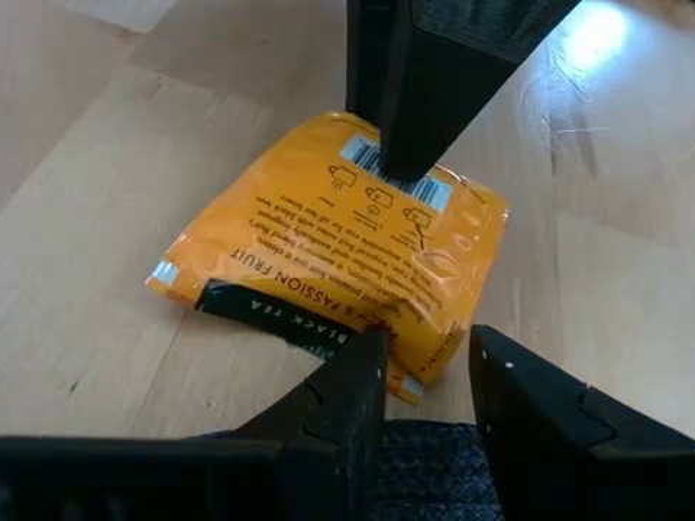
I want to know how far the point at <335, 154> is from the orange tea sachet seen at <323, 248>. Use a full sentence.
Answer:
Measured point to point, the point at <335, 154> and the orange tea sachet seen at <323, 248> are 3.0 cm apart.
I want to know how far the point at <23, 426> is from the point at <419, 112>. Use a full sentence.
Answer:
Measured point to point, the point at <23, 426> and the point at <419, 112> are 11.4 cm apart.
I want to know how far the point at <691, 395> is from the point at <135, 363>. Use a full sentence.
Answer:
Measured point to point, the point at <691, 395> and the point at <135, 363> are 14.4 cm apart.
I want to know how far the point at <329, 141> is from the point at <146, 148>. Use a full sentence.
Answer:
Measured point to point, the point at <329, 141> and the point at <146, 148> are 4.9 cm apart.
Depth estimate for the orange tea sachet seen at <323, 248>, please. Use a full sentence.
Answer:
From the viewpoint of this photo, the orange tea sachet seen at <323, 248> is 11.2 cm away.
